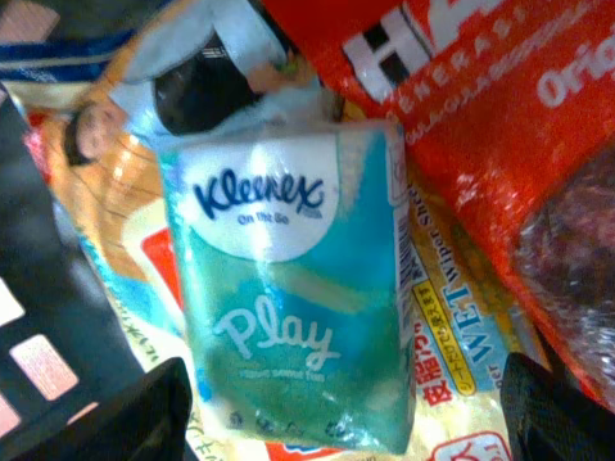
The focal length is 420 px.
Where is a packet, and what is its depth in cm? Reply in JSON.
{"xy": [286, 195], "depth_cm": 8.1}
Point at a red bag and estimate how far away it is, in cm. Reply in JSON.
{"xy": [571, 103], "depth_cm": 8.3}
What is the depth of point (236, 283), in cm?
8.8
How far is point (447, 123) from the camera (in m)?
0.09
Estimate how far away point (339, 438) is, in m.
0.09
